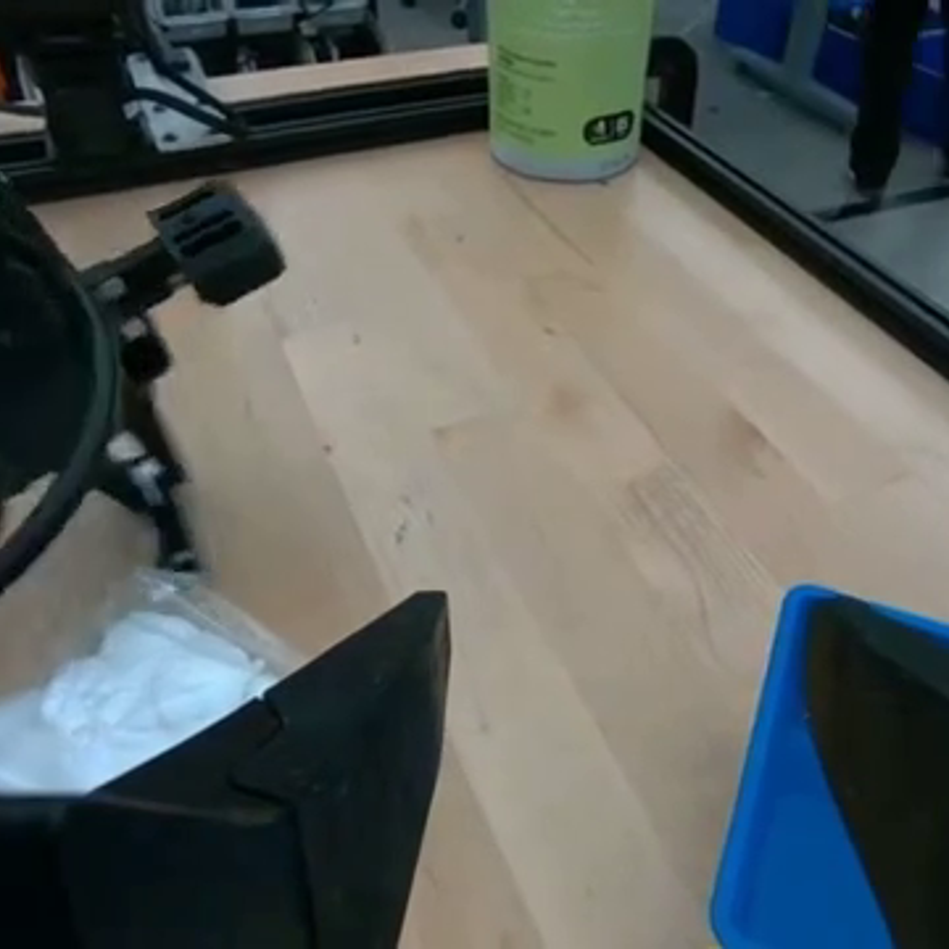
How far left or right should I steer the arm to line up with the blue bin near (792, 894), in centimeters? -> Right: 6.3 centimetres.
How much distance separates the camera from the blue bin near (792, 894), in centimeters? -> About 24.3 centimetres.
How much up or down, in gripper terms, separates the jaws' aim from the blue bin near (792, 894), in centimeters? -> Down: 14.2 centimetres.
